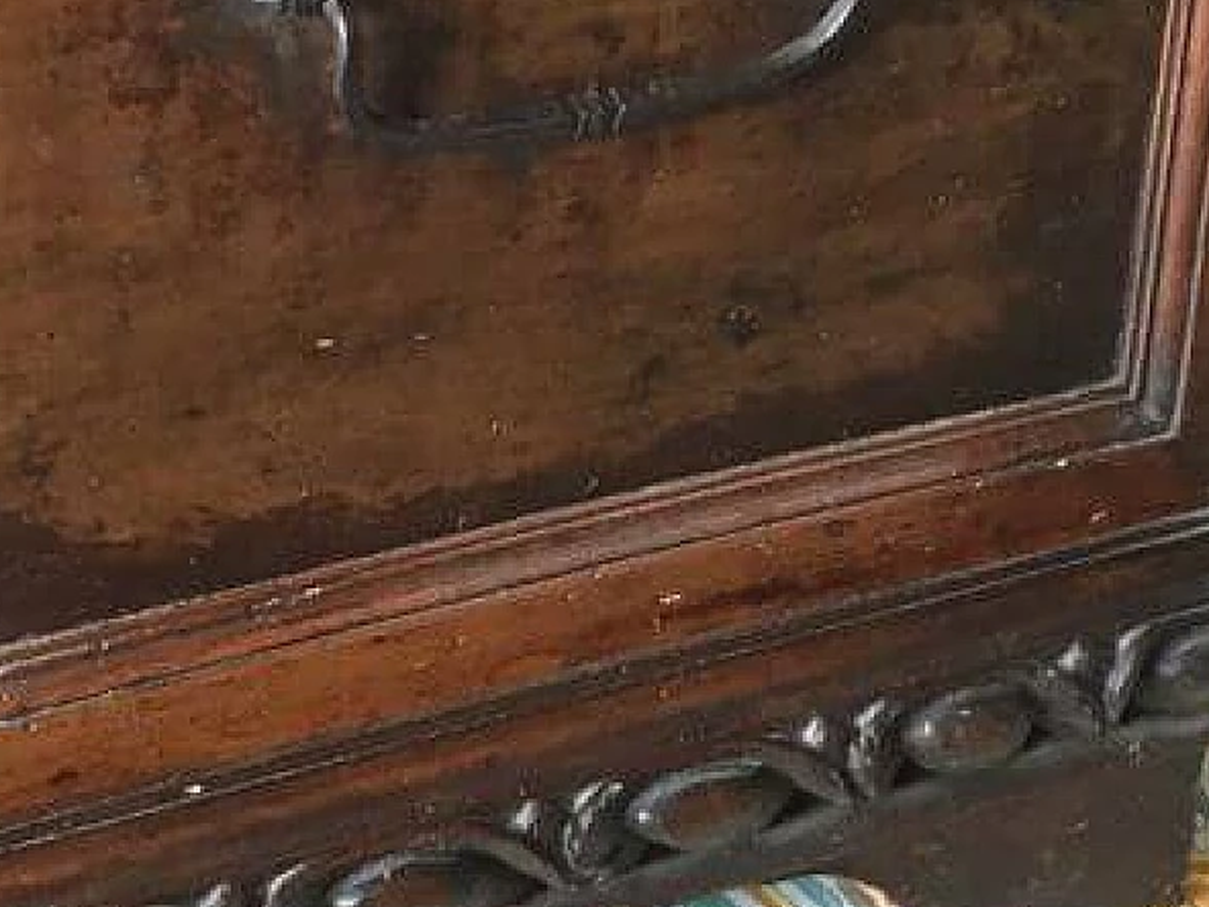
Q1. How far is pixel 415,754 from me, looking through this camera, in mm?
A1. I'd say 1295 millimeters.

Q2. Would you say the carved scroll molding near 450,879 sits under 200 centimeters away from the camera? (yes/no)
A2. yes

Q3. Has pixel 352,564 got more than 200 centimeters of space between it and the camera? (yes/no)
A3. no

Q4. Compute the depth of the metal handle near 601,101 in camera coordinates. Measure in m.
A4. Approximately 1.233 meters.

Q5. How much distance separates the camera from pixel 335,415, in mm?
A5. About 1250 millimeters from the camera.

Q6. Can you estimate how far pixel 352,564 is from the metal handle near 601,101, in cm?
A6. roughly 16.9 centimeters

